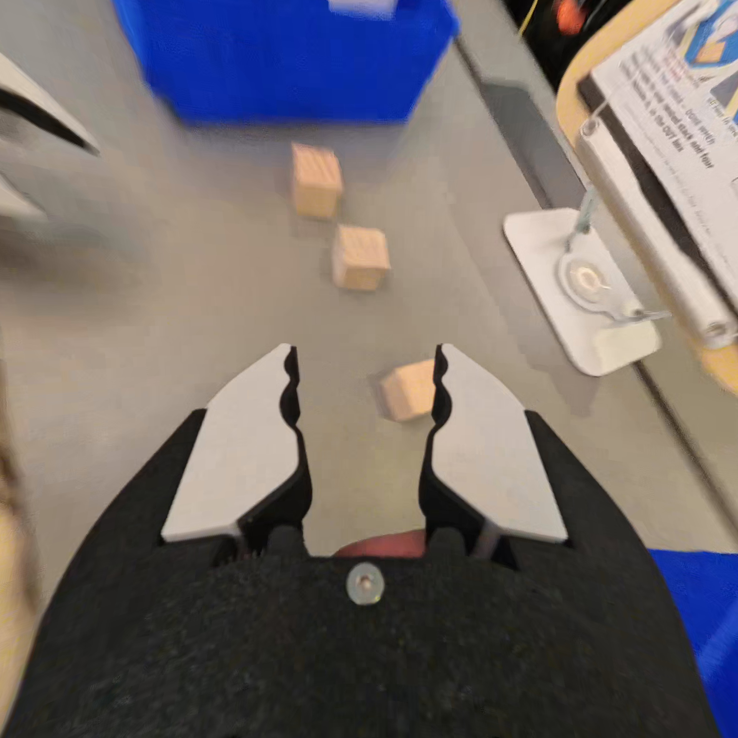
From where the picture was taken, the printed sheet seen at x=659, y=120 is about 0.244 m away.
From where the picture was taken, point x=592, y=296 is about 0.390 m away.
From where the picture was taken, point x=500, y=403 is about 0.092 m away.
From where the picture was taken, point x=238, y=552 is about 0.063 m away.
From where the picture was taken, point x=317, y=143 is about 0.342 m away.
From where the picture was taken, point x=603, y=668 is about 0.041 m away.
